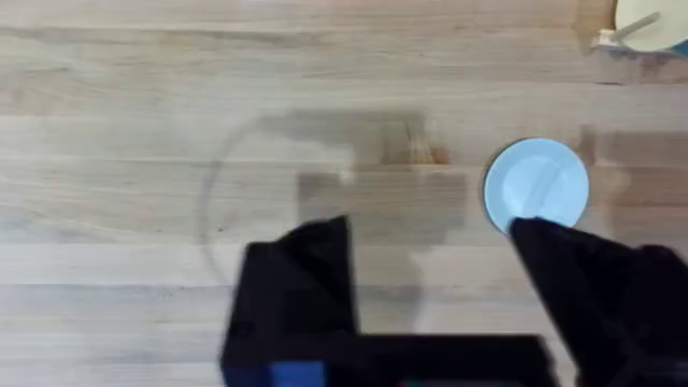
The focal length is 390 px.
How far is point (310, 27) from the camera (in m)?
0.417
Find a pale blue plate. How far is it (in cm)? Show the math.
Location: (535, 184)
Opposite edges: (482, 189), (588, 178)
Span in the image = sqrt((588 - 482)^2 + (189 - 178)^2) = 107 px
Real span: about 11.8 cm
Depth = focal length * real span / span in the image = 390 * 11.8 / 107 = 43.0 cm
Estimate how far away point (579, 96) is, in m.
0.429
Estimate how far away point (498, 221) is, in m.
0.434
